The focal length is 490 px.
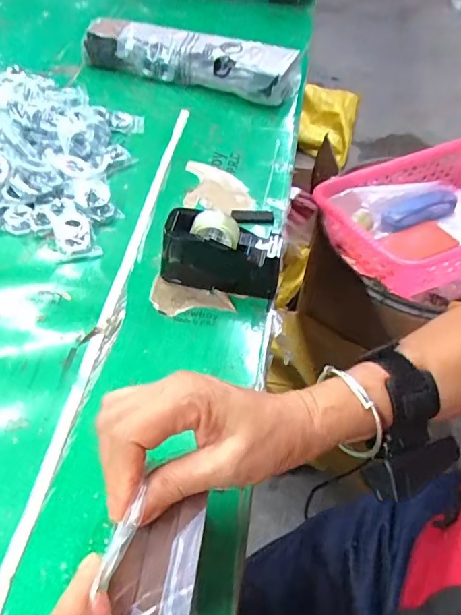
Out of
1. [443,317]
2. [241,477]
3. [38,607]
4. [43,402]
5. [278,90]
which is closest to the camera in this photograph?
[241,477]

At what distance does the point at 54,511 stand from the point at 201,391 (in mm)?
169

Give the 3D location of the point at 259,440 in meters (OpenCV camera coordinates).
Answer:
(0.017, 0.078, 0.288)

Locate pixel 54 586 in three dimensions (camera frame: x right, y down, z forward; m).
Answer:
(-0.117, 0.185, 0.329)

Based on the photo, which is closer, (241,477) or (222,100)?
(241,477)

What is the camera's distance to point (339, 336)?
813mm

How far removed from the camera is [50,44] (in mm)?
736

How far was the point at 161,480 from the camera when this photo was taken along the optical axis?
0.28m

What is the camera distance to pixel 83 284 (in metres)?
0.48

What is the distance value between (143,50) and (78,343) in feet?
1.52

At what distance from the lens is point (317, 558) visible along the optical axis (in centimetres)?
42.9

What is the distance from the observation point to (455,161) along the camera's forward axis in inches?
33.52

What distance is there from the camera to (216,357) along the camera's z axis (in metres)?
0.45

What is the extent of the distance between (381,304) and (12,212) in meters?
0.51

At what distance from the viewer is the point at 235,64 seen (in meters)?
0.67

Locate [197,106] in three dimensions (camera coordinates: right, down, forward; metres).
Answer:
(-0.044, -0.270, 0.665)

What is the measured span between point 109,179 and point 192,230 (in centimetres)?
16.7

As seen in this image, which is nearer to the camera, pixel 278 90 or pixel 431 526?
pixel 431 526

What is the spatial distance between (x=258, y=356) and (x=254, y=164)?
272mm

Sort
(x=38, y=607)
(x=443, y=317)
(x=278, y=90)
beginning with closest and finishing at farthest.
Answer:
(x=38, y=607) < (x=443, y=317) < (x=278, y=90)

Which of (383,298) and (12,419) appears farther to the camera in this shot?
(383,298)

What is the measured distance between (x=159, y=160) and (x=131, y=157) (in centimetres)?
3.4

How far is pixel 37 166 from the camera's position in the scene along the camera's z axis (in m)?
0.54
